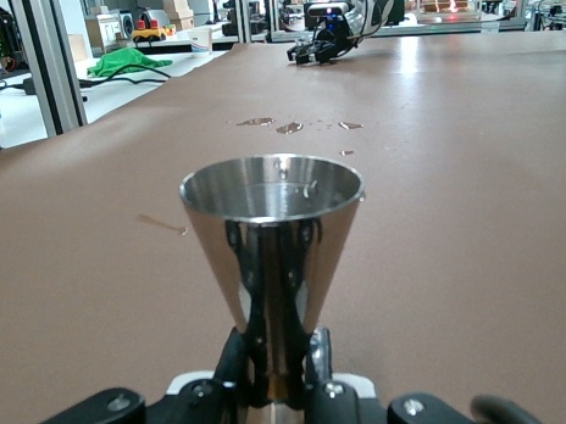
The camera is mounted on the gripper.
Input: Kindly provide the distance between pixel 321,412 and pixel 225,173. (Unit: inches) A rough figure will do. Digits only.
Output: 3
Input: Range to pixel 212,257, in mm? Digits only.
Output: 119
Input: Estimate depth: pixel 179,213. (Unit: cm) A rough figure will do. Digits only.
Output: 40
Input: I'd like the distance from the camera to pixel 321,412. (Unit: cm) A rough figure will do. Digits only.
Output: 11
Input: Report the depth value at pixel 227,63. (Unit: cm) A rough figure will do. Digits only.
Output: 129
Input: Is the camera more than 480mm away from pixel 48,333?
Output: Nope.
